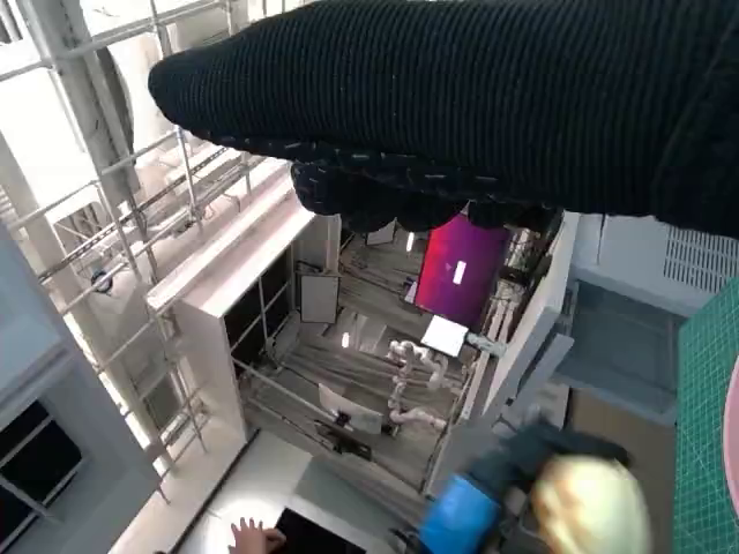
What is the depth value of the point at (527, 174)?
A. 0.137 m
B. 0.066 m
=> B.
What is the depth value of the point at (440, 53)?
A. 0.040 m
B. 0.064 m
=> B.
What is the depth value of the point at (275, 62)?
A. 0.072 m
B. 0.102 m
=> A.
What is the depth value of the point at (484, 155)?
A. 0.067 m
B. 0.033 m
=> A.
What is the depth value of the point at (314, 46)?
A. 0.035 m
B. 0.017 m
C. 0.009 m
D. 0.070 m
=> D.
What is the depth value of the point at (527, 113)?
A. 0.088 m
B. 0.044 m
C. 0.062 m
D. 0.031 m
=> C.
